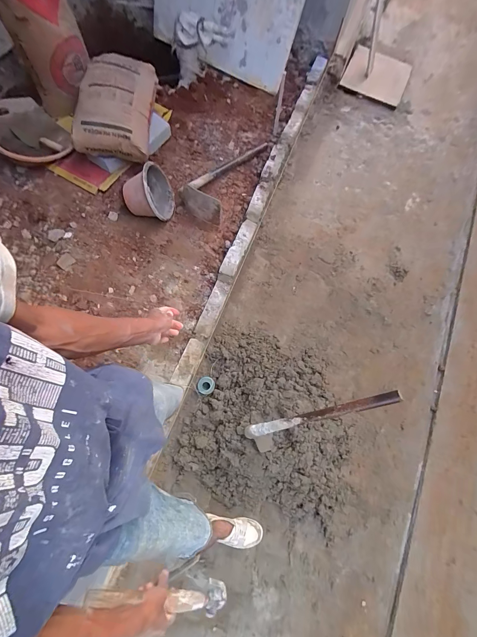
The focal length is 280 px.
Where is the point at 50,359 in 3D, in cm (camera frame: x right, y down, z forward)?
(-18.1, 4.2, 26.2)

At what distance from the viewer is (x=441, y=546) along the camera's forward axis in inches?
51.19

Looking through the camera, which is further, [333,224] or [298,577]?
[333,224]

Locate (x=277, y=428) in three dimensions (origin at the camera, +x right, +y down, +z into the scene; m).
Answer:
(0.157, 0.456, 1.108)

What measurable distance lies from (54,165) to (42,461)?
72.15 inches

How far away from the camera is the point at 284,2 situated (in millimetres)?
1567

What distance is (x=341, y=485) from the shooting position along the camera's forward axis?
1328mm

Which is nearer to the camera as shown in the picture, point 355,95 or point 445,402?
point 445,402

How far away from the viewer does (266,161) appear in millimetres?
1708

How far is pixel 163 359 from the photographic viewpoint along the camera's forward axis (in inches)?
51.95

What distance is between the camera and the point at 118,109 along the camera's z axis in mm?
1447

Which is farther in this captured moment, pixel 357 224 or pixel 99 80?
pixel 357 224

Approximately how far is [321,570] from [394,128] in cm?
266.7

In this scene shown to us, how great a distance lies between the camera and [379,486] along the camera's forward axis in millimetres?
1353

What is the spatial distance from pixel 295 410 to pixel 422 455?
30.65 inches

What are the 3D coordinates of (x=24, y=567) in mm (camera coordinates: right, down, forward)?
(-196, 229, 227)

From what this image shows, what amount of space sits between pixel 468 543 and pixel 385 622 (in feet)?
1.850

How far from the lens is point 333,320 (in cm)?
165.7

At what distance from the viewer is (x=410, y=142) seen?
6.874ft

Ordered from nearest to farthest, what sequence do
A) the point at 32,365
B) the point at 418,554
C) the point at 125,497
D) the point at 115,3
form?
the point at 32,365 < the point at 125,497 < the point at 418,554 < the point at 115,3

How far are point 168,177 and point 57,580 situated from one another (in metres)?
1.751

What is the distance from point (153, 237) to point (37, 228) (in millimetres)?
577

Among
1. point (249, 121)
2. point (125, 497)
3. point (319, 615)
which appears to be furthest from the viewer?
point (249, 121)
